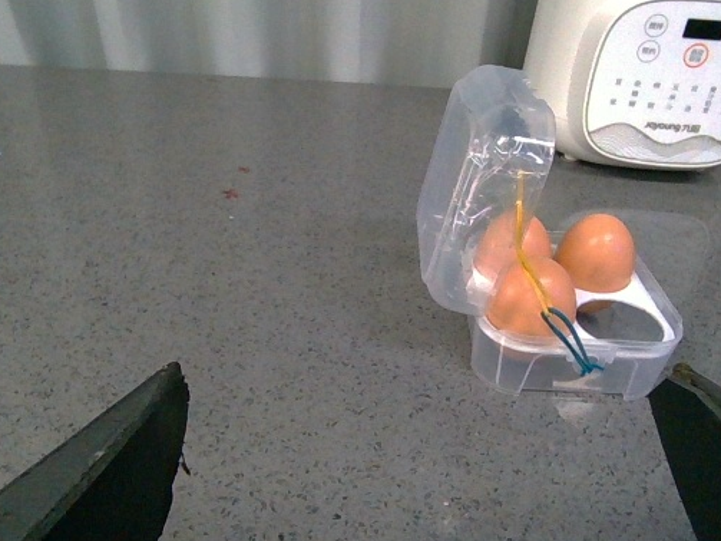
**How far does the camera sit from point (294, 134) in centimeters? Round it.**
57

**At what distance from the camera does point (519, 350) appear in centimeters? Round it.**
26

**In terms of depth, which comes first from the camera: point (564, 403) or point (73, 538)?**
point (73, 538)

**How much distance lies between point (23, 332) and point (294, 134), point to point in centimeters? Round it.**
34

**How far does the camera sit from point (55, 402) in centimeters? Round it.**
26

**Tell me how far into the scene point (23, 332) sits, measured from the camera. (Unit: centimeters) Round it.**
30

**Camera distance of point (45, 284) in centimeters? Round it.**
34

